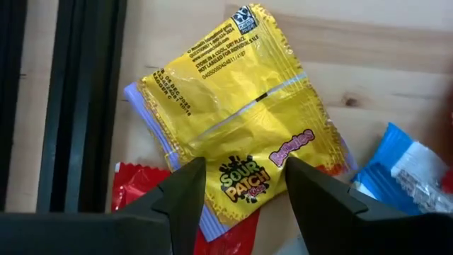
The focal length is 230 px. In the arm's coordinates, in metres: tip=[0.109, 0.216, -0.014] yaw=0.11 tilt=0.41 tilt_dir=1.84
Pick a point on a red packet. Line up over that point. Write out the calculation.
Red packet: pixel (138, 180)
Where the gripper would land: (249, 169)
Error right in the image ≈ -0.052 m
Error up in the image ≈ -0.004 m
Image right, in the arm's axes = (cos(yaw), sin(yaw)) = (cos(0.11), sin(0.11)) = (0.994, 0.110)
Image up, in the arm's axes = (-sin(yaw), cos(yaw)) = (-0.110, 0.994)
Move = error right * image right + error up * image up = -0.052 * (0.994, 0.110) + (-0.004) * (-0.110, 0.994) = (-0.051, -0.010) m
Goal = tip + move = (0.109, 0.216) + (-0.051, -0.010) = (0.058, 0.206) m
Length of the move = sqrt((-0.051)^2 + (-0.010)^2) = 0.052 m
Lined up already (within 0.02 m)? 0.052 >= 0.02, so no
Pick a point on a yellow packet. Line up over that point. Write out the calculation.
Yellow packet: pixel (237, 134)
Where the gripper would land: (249, 169)
Error right in the image ≈ -0.005 m
Error up in the image ≈ 0.016 m
Image right, in the arm's axes = (cos(yaw), sin(yaw)) = (cos(0.11), sin(0.11)) = (0.994, 0.110)
Image up, in the arm's axes = (-sin(yaw), cos(yaw)) = (-0.110, 0.994)
Move = error right * image right + error up * image up = -0.005 * (0.994, 0.110) + 0.016 * (-0.110, 0.994) = (-0.007, 0.015) m
Goal = tip + move = (0.109, 0.216) + (-0.007, 0.015) = (0.102, 0.231) m
Length of the move = sqrt((-0.007)^2 + 0.015^2) = 0.017 m
Lined up already (within 0.02 m)? 0.017 < 0.02, so yes
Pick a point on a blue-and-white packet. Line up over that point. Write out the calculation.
Blue-and-white packet: pixel (407, 166)
Where the gripper would land: (249, 169)
Error right in the image ≈ 0.067 m
Error up in the image ≈ 0.002 m
Image right, in the arm's axes = (cos(yaw), sin(yaw)) = (cos(0.11), sin(0.11)) = (0.994, 0.110)
Image up, in the arm's axes = (-sin(yaw), cos(yaw)) = (-0.110, 0.994)
Move = error right * image right + error up * image up = 0.067 * (0.994, 0.110) + 0.002 * (-0.110, 0.994) = (0.066, 0.009) m
Goal = tip + move = (0.109, 0.216) + (0.066, 0.009) = (0.175, 0.225) m
Length of the move = sqrt(0.066^2 + 0.009^2) = 0.067 m
Lined up already (within 0.02 m)? 0.067 >= 0.02, so no
